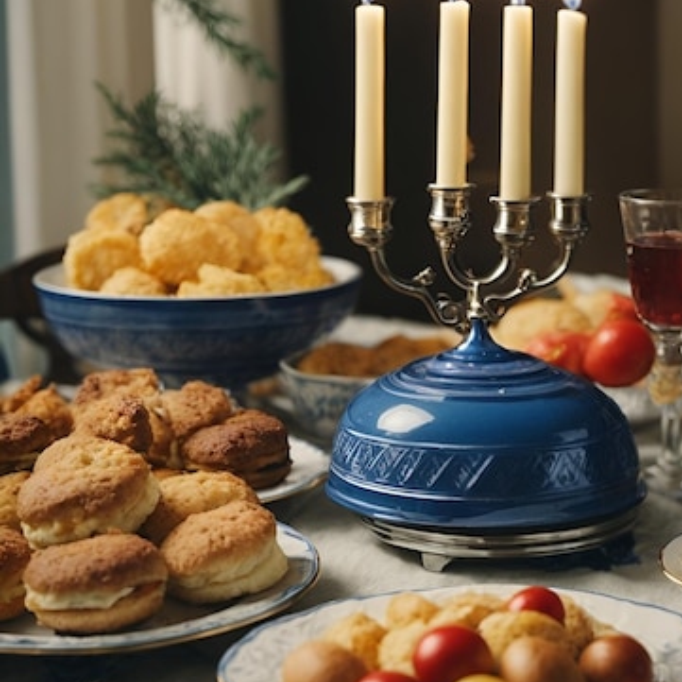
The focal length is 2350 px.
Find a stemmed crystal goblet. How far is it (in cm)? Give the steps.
Position in the image: (673, 301)
Endpoints: (669, 490), (677, 191)
Apparent span = √((677 - 669)² + (490 - 191)²) = 299 px
Real span ≈ 19.2 cm
Distance from the camera = focal length × real span / apparent span = 2350 × 19.2 / 299 = 150.9 cm
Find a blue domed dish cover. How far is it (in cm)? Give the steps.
Position in the image: (486, 444)
Endpoints: (335, 441), (637, 452)
Apparent span = √((637 - 335)² + (452 - 441)²) = 302 px
Real span ≈ 18.2 cm
Distance from the camera = focal length × real span / apparent span = 2350 × 18.2 / 302 = 141.6 cm
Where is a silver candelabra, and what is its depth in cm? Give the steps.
Position in the image: (450, 238)
Endpoints: (356, 242), (579, 242)
Apparent span = 579 - 356 = 223 px
Real span ≈ 13.6 cm
Distance from the camera = focal length × real span / apparent span = 2350 × 13.6 / 223 = 143.3 cm
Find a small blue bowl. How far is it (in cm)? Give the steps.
Position in the image: (197, 325)
Endpoints: (53, 329), (352, 306)
Apparent span = √((352 - 53)² + (329 - 306)²) = 300 px
Real span ≈ 22.1 cm
Distance from the camera = focal length × real span / apparent span = 2350 × 22.1 / 300 = 173.1 cm
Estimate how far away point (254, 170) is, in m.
2.051
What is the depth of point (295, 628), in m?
1.245
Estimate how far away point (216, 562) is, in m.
1.284
